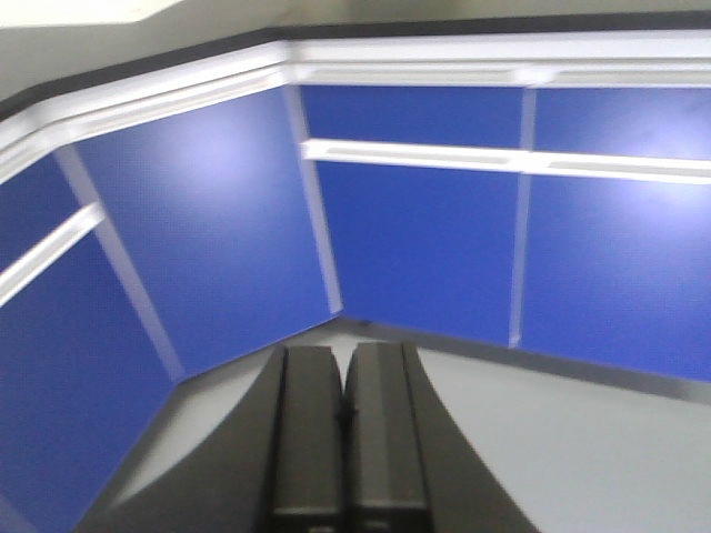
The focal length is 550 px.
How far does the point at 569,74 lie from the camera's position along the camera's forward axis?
76.9cm

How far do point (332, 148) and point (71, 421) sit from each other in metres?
0.630

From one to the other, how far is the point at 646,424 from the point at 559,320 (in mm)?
254

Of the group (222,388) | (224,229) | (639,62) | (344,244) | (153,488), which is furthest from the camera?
(222,388)

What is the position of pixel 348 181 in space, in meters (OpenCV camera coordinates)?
(0.011, -0.113, 1.009)

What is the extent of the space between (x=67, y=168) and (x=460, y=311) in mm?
758

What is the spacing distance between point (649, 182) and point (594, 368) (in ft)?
1.597

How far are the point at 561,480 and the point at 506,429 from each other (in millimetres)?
130

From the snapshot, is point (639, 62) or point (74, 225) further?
point (74, 225)

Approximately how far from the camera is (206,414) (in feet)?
3.751

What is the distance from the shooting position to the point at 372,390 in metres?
0.098

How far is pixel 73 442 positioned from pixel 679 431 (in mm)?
1070

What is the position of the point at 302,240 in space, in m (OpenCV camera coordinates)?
(-0.080, -0.005, 1.100)

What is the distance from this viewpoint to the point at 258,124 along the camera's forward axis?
36.85 inches

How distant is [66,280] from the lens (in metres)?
0.864

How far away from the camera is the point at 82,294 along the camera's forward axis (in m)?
0.896

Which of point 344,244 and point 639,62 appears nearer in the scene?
point 639,62

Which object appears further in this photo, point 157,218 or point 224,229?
point 224,229

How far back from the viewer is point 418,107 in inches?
34.39

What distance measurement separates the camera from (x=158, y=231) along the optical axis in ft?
3.149

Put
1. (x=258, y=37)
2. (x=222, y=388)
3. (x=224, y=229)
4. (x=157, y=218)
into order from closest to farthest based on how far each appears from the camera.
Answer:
(x=258, y=37) → (x=157, y=218) → (x=224, y=229) → (x=222, y=388)

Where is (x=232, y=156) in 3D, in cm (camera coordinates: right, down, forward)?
(-18.9, -15.0, 94.6)

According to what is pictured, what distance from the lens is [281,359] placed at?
0.361 feet
